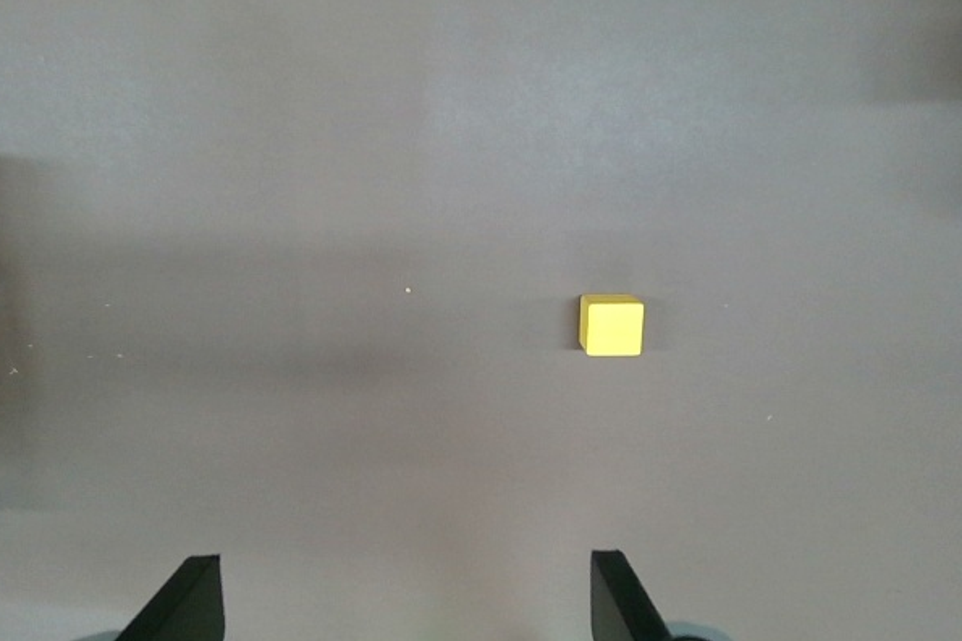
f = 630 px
Is the yellow block at (611, 318) higher or lower than the gripper's aim point in the wrist camera, and by what distance (metres)?
up by 0.029 m

If the gripper were to line up with the yellow block at (611, 318), would it shift left or right?
right

how far ahead of the gripper tips is the yellow block at (611, 318) along its axis
In metres, please.
~0.408 m

